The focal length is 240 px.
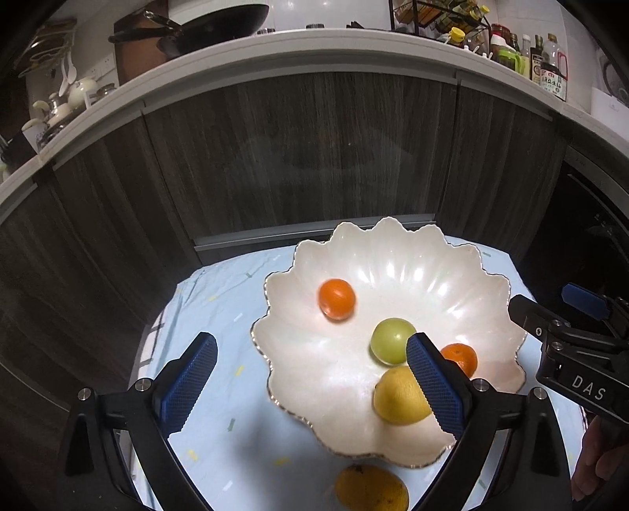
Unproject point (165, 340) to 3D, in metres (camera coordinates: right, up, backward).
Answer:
(-0.190, -0.095, -0.262)

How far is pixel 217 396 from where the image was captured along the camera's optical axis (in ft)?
0.717

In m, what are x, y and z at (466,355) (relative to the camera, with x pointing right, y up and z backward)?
(0.149, -0.085, -0.187)

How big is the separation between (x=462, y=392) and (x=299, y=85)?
1.378ft

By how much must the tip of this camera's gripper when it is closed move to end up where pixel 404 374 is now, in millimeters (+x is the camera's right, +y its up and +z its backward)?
(77, -54, -46)

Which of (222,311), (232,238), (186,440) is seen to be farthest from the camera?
(232,238)

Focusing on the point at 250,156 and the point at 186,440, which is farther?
the point at 250,156

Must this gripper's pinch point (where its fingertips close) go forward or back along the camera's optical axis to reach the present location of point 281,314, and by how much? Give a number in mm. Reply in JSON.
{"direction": "forward", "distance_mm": 114}

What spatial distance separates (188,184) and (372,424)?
19.07 inches

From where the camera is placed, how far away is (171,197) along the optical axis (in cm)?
42.4

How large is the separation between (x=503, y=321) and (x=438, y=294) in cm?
9.7

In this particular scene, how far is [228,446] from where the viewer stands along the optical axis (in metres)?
0.179

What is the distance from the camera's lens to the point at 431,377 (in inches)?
3.14

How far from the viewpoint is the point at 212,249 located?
0.520 meters

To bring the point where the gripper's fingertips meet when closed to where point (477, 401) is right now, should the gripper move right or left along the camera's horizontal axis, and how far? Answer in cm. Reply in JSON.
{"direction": "right", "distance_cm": 5.4}

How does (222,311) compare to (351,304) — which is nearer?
(351,304)

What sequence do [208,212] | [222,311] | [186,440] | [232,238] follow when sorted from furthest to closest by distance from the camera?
1. [232,238]
2. [208,212]
3. [222,311]
4. [186,440]

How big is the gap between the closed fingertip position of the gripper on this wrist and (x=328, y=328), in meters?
0.146

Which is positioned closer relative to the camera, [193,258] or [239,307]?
[239,307]

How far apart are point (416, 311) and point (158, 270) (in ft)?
2.015

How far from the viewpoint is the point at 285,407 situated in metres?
0.159

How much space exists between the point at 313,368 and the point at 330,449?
0.105 metres

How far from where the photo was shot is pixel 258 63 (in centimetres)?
27.2

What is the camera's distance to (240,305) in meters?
0.306

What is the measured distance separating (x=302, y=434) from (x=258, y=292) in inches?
7.51

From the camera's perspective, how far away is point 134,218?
44.2 centimetres

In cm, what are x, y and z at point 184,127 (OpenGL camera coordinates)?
(-22.4, 24.6, -33.1)
